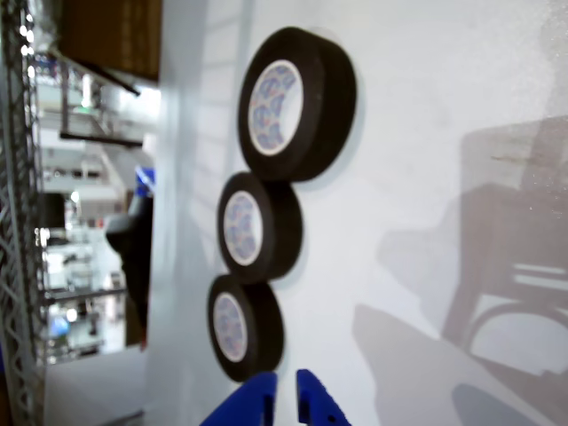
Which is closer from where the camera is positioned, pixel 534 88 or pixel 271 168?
pixel 534 88

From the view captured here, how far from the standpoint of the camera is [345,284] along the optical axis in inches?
5.49

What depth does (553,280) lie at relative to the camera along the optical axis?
0.081m

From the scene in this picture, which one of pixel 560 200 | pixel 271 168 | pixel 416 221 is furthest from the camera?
pixel 271 168

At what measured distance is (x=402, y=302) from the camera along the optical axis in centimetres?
11.7

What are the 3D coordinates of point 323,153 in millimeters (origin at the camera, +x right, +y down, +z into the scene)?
(18, -28, 136)

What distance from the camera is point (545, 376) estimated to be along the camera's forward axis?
8.3 cm

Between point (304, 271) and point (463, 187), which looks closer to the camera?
point (463, 187)

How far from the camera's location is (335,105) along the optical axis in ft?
0.414

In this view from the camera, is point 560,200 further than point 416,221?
No

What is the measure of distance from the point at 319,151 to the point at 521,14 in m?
0.077

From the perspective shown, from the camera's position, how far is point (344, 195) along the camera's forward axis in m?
0.136

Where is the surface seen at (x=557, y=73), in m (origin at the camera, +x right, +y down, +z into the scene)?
(0.071, -0.037, 0.078)

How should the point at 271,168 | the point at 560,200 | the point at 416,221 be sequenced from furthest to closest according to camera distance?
the point at 271,168, the point at 416,221, the point at 560,200

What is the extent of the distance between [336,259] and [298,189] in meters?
0.042

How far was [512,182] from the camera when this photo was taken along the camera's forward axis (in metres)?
0.087

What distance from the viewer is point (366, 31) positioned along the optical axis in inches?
4.87

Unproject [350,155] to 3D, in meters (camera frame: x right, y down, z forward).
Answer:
(0.029, -0.026, 0.132)

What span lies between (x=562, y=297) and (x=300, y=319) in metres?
0.114

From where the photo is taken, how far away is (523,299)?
87 millimetres

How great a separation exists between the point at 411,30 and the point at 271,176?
0.082 m

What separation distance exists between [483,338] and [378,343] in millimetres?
42

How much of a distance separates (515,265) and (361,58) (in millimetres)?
94
